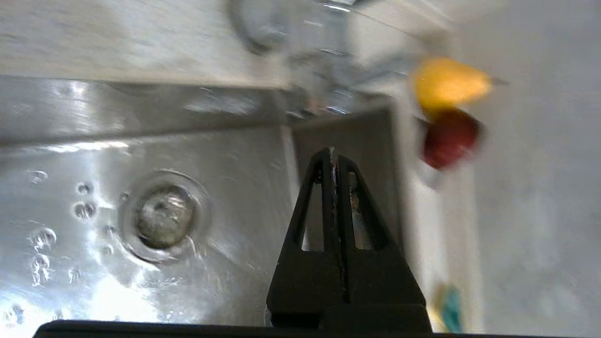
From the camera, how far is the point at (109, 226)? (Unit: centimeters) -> approx. 36.3 cm
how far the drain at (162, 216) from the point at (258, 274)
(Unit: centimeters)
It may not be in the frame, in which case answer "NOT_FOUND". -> approx. 19.8 cm
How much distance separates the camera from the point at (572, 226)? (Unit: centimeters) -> approx. 43.3 cm
